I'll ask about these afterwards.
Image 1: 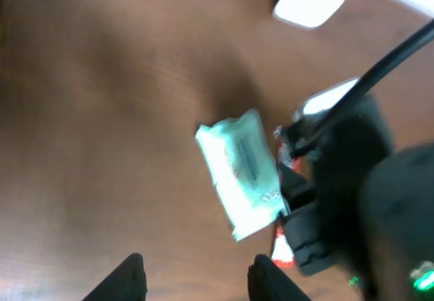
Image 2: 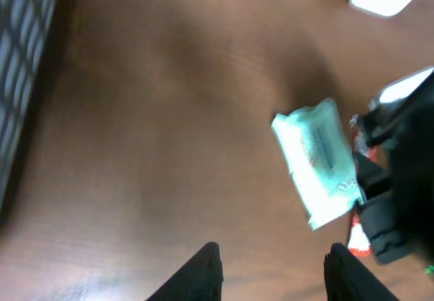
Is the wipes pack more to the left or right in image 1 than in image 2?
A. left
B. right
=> A.
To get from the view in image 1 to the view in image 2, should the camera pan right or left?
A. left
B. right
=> A.
